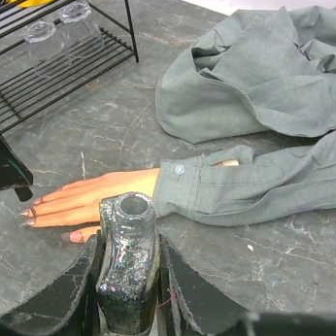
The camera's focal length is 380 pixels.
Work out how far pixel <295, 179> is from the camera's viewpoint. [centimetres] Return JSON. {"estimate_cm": 41.9}
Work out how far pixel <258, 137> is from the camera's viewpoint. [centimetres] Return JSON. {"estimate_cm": 50.0}
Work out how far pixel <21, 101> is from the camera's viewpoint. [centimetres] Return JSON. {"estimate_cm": 58.6}
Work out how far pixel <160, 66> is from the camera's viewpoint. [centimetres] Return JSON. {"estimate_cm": 61.6}
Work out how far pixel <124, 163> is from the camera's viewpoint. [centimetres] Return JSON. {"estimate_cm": 49.9}
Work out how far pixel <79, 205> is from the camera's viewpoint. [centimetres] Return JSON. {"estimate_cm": 43.4}
